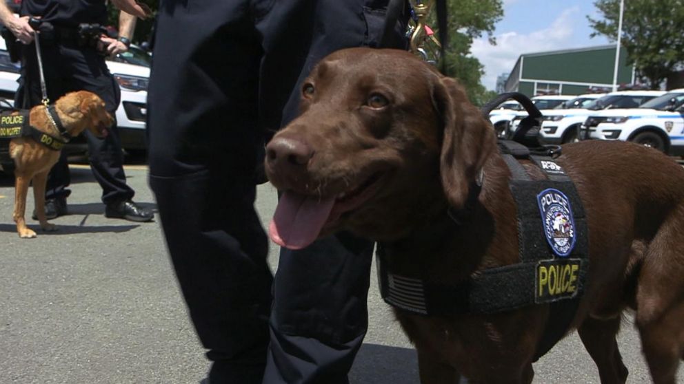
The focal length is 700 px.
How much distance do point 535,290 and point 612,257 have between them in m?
0.46

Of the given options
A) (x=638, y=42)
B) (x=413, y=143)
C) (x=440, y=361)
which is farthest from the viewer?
(x=638, y=42)

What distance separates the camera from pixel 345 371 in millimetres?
2143

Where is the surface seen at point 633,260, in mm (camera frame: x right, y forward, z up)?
(1000, 2404, -235)

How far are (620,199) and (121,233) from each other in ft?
14.6

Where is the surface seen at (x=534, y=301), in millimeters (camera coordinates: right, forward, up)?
(548, 1991, -311)

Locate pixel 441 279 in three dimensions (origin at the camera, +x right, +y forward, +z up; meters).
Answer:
(0.27, 1.91, -0.24)

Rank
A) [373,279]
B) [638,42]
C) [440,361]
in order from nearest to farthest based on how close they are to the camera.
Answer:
[440,361], [373,279], [638,42]

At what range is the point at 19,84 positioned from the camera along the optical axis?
6.27 metres

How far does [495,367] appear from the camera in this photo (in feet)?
6.42

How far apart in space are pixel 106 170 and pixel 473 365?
192 inches

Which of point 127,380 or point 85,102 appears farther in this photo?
point 85,102

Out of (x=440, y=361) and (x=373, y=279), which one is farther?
(x=373, y=279)

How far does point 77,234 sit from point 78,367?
2.86m

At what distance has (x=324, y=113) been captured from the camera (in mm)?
1824

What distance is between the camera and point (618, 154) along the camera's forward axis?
8.05 feet

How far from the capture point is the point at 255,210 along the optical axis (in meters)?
2.48

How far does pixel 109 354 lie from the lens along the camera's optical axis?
3.25m

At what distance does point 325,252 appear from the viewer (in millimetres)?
2066

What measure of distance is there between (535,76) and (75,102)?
5687 cm

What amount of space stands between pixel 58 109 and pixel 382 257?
178 inches

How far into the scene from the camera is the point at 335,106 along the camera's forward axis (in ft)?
6.11

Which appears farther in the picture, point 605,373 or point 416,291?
point 605,373
